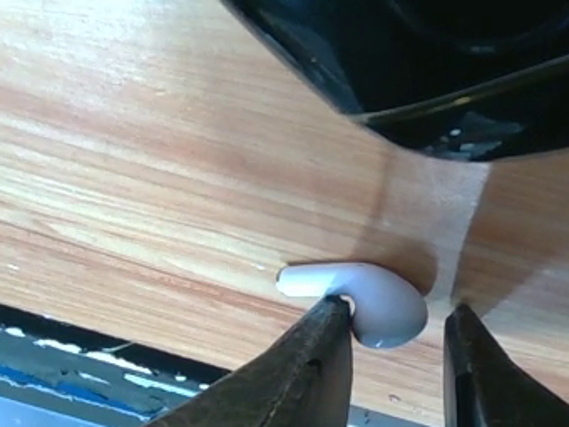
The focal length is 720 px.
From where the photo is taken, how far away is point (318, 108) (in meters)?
0.102

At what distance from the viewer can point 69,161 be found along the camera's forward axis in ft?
0.468

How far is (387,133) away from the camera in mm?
64

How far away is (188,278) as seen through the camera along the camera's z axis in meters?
0.177

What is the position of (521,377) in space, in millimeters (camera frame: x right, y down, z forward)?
(32, 22, 94)

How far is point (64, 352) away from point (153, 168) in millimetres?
171

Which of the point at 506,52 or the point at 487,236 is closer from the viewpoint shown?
the point at 506,52

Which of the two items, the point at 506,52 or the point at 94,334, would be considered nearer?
the point at 506,52

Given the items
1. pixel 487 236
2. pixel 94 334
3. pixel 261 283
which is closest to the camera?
pixel 487 236

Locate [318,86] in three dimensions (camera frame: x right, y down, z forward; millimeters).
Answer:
(3, -11, 63)

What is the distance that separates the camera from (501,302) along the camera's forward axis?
13.5cm

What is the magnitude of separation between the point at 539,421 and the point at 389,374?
0.386 feet

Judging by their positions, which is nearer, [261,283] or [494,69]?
[494,69]

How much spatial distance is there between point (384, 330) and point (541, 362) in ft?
0.134

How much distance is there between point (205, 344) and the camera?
0.218m

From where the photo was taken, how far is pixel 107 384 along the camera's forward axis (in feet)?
1.005

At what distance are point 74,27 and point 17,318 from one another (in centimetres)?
18.5

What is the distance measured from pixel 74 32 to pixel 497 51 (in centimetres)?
7.4

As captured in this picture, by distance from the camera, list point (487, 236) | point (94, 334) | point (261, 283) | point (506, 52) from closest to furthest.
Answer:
point (506, 52), point (487, 236), point (261, 283), point (94, 334)

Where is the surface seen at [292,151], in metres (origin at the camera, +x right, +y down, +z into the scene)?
(0.002, -0.010, 0.115)

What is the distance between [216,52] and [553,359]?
0.100 meters

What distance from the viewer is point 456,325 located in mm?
119

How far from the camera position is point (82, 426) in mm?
393
